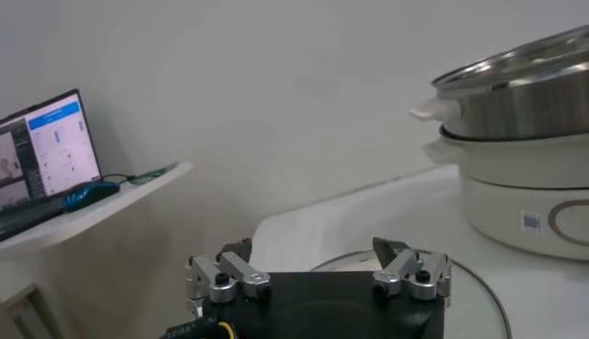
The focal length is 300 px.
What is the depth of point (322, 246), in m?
0.542
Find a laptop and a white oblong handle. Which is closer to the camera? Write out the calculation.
Laptop: pixel (48, 156), depth ≈ 76.9 cm
White oblong handle: pixel (444, 152), depth ≈ 39.5 cm
Depths: 39.5 < 76.9
Closer to the camera: white oblong handle
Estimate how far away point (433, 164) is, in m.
0.714
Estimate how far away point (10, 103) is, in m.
0.831
